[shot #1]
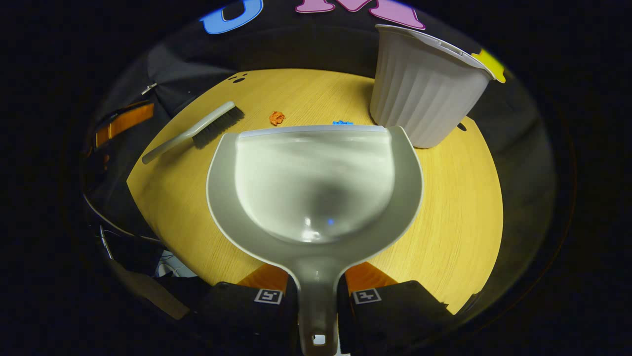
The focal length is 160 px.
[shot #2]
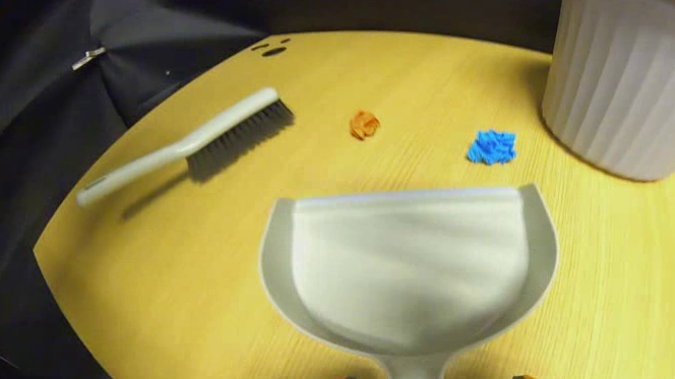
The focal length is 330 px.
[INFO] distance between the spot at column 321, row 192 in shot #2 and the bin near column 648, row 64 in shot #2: 310 millimetres
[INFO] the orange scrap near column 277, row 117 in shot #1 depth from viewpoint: 294 millimetres
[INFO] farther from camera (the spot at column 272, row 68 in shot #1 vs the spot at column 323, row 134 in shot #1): the spot at column 272, row 68 in shot #1
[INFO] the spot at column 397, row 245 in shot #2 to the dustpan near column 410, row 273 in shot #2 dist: 28 millimetres
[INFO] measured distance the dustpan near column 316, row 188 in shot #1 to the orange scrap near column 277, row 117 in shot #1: 217 millimetres
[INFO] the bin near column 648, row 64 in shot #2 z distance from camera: 148 millimetres
